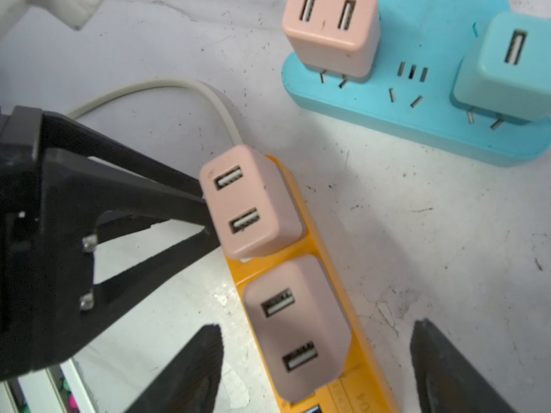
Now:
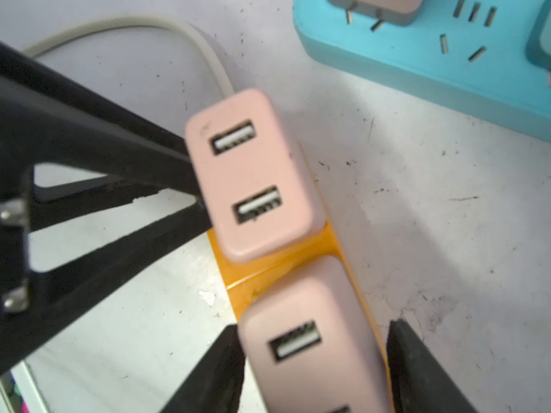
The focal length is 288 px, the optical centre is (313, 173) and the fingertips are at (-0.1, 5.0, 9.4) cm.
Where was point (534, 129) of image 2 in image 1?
[470, 153]
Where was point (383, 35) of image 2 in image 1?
[348, 90]
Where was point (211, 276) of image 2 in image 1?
[224, 281]
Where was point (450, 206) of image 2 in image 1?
[410, 217]
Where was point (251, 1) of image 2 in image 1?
[251, 64]
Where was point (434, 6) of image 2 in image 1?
[383, 68]
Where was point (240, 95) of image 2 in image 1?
[233, 149]
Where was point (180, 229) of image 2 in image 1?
[196, 247]
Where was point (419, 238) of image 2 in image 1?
[388, 243]
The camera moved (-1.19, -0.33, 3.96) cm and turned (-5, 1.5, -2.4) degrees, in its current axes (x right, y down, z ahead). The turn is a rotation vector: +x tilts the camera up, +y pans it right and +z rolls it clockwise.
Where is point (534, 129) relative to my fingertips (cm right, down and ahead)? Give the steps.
In image 1: (470, 153)
Lens distortion: small
Without the rotation = (470, 153) rotated by (5, -1.5, 2.4) degrees = (463, 134)
Disparity in x = 463 - 534 = -71 px
Pixels from centre = 463 - 313 = 150 px
Depth = (focal length × move right - pixels from centre × move ahead) / disparity = (288 × (-1.19) - 150 × 3.96) / (-71) = (-342.72 - 594) / (-71) = -936.72 / (-71) = 13.2 cm
Right of the camera = (x - centre x) × depth / focal length = (534 - 313) × 13.2 / 288 = 10.1 cm
Down from the camera = (y - centre y) × depth / focal length = (129 - 173) × 13.2 / 288 = -2.0 cm
Offset = (right, down, depth) - fingertips = (10.1, -2.0, 13.2) - (-0.1, 5.0, 9.4) = (10.2, -7.0, 3.8) cm
Would the fingertips close on that exact spot? no
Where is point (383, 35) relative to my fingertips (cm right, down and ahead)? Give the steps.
In image 1: (348, 90)
Lens distortion: small
Without the rotation = (348, 90) rotated by (5, -1.5, 2.4) degrees = (345, 64)
Disparity in x = 345 - 383 = -38 px
Pixels from centre = 345 - 313 = 32 px
Depth = (focal length × move right - pixels from centre × move ahead) / disparity = (288 × (-1.19) - 32 × 3.96) / (-38) = (-342.72 - 126.72) / (-38) = -469.44 / (-38) = 12.4 cm
Right of the camera ≈ 3.0 cm
Down from the camera ≈ -5.6 cm
Offset = (right, down, depth) - fingertips = (3.0, -5.6, 12.4) - (-0.1, 5.0, 9.4) = (3.1, -10.6, 3.0) cm
Would the fingertips close on that exact spot? no
